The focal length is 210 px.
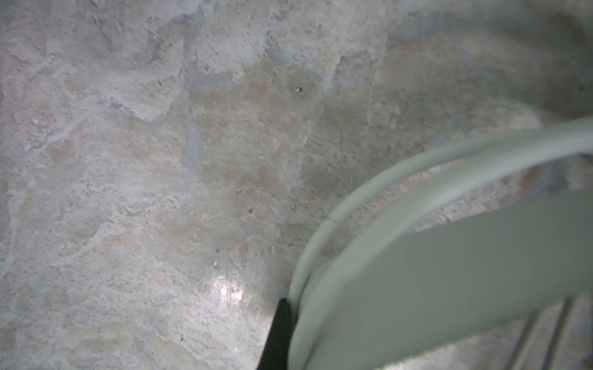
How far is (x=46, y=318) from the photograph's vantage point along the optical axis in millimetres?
118

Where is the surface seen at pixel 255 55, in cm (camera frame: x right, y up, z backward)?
(-1.7, 5.9, -9.8)

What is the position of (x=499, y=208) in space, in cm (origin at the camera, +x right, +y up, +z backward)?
(9.5, -0.8, -9.5)

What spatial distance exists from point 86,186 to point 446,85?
18.3cm

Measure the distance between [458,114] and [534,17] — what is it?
1.80 inches

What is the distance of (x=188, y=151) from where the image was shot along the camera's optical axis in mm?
104

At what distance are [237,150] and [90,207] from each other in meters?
0.09

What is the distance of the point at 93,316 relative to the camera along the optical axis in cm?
11.6

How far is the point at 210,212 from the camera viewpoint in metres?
0.11

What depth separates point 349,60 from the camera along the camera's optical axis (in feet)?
0.31

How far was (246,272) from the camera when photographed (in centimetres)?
10.6

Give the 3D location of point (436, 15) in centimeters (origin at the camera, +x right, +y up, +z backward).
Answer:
(6.3, 7.1, -9.0)

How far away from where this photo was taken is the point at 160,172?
0.11 m

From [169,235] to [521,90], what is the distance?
0.577ft

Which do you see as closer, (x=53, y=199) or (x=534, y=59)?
(x=534, y=59)

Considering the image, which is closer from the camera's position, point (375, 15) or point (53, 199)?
point (375, 15)

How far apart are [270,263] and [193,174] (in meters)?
0.06

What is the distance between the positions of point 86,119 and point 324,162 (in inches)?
4.88

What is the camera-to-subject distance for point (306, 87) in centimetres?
9.7

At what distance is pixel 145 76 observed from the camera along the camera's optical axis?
4.06 inches
